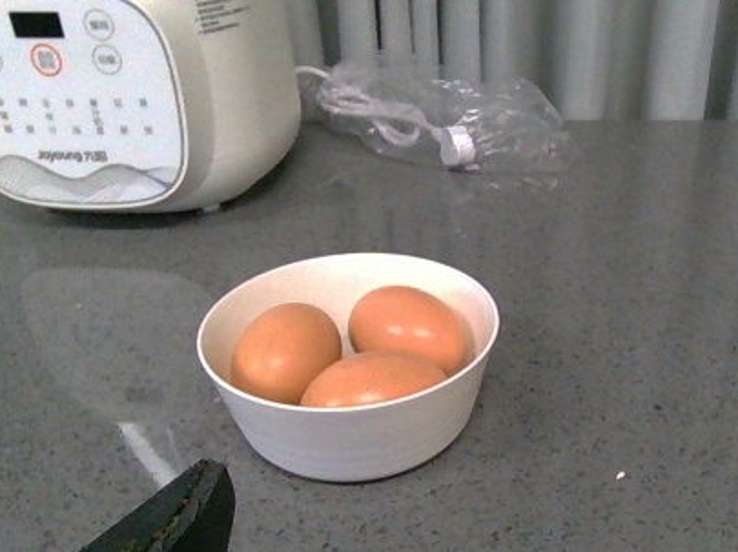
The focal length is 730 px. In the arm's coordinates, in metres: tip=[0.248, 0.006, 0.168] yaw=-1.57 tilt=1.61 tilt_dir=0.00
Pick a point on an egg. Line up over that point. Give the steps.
Egg: pixel (394, 317)
Where the gripper would land: below the picture
Error right in the picture: about -0.035 m
Error up in the picture: about 0.186 m
Picture right, in the arm's axes = (cos(yaw), sin(yaw)) = (cos(-1.57), sin(-1.57)) = (0.001, -1.000)
Picture up, in the arm's axes = (-sin(yaw), cos(yaw)) = (1.000, 0.001)
Move = error right * picture right + error up * picture up = -0.035 * (0.001, -1.000) + 0.186 * (1.000, 0.001) = (0.186, 0.035) m
Target = tip + move = (0.248, 0.006) + (0.186, 0.035) = (0.434, 0.041) m
Distance to move = sqrt(0.186^2 + 0.035^2) = 0.189 m
Already lined up (within 0.02 m)? 0.189 >= 0.02, so no
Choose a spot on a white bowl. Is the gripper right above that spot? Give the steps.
White bowl: pixel (341, 445)
Where the gripper would land: below the picture
Error right in the picture: about -0.050 m
Error up in the picture: about 0.121 m
Picture right, in the arm's axes = (cos(yaw), sin(yaw)) = (cos(-1.57), sin(-1.57)) = (0.001, -1.000)
Picture up, in the arm's axes = (-sin(yaw), cos(yaw)) = (1.000, 0.001)
Move = error right * picture right + error up * picture up = -0.050 * (0.001, -1.000) + 0.121 * (1.000, 0.001) = (0.121, 0.050) m
Target = tip + move = (0.248, 0.006) + (0.121, 0.050) = (0.369, 0.056) m
Distance to move = sqrt(0.121^2 + 0.050^2) = 0.131 m
Lined up (within 0.02 m)? 0.131 >= 0.02, so no
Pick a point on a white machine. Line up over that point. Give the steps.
White machine: pixel (112, 44)
Where the gripper would land: below the picture
Error right in the picture: about -0.200 m
Error up in the picture: about 0.349 m
Picture right, in the arm's axes = (cos(yaw), sin(yaw)) = (cos(-1.57), sin(-1.57)) = (0.001, -1.000)
Picture up, in the arm's axes = (-sin(yaw), cos(yaw)) = (1.000, 0.001)
Move = error right * picture right + error up * picture up = -0.200 * (0.001, -1.000) + 0.349 * (1.000, 0.001) = (0.349, 0.200) m
Target = tip + move = (0.248, 0.006) + (0.349, 0.200) = (0.597, 0.206) m
Distance to move = sqrt(0.349^2 + 0.200^2) = 0.402 m
Already lined up (within 0.02 m)? 0.402 >= 0.02, so no
